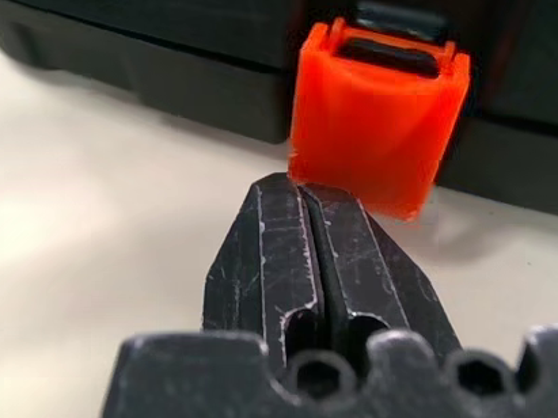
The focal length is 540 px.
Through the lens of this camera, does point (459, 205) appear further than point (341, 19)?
Yes

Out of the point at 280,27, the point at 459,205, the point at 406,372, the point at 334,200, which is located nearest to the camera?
the point at 406,372

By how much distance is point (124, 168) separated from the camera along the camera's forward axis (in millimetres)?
134

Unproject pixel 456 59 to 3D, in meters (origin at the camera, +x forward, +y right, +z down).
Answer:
(0.097, 0.032, -0.027)

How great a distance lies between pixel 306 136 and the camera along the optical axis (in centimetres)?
10.5

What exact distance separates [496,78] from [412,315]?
0.057 m

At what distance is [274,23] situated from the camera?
0.103 metres

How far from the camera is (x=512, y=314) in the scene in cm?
11.0

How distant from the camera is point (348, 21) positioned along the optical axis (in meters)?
0.103

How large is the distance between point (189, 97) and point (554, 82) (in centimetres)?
8.2

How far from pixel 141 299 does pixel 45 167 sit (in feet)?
0.150

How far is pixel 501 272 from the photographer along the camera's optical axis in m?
0.114

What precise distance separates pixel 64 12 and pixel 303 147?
0.069 m

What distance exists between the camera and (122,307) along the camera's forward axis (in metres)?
0.114

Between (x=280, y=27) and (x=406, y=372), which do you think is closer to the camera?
(x=406, y=372)

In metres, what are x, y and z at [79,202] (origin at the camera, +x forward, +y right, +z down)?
(0.128, -0.048, -0.002)

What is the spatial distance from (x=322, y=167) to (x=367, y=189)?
0.010m

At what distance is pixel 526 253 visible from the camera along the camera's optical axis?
11.7 cm

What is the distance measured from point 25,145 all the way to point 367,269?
0.348ft

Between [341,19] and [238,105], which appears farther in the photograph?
[238,105]

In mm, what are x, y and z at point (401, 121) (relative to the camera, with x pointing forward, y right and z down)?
(94, 21, -15)

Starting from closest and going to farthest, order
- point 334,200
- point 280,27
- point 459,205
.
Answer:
point 334,200
point 280,27
point 459,205

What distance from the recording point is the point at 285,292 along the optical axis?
0.208ft
